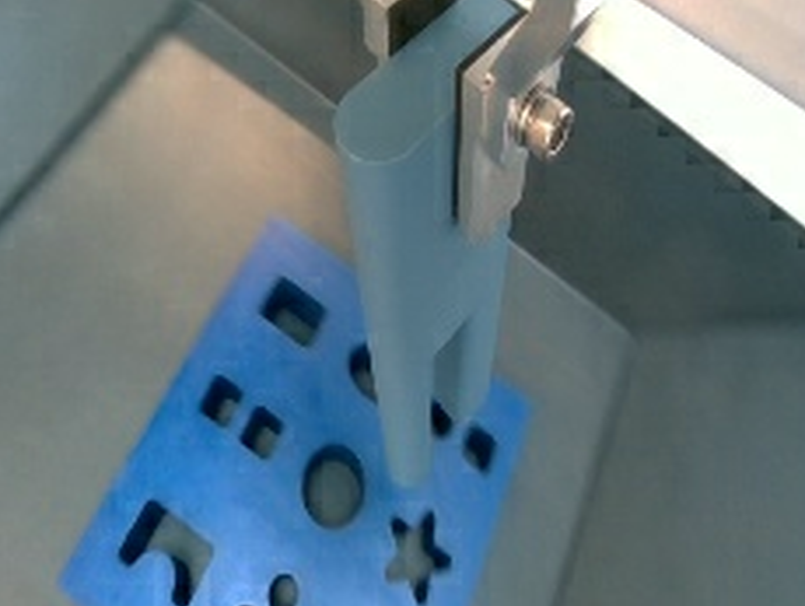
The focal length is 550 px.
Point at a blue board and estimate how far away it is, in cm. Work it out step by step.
Position in the image: (257, 544)
Endpoints: (154, 413), (471, 600)
Size in pixels = √((471 - 154)² + (600 - 413)²) = 368 px
Actual size ≈ 23.0 cm
Depth = focal length × actual size / size in pixels = 550 × 23.0 / 368 = 34.4 cm
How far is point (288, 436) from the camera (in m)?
0.373
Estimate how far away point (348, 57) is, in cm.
49.2
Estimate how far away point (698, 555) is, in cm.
37.4
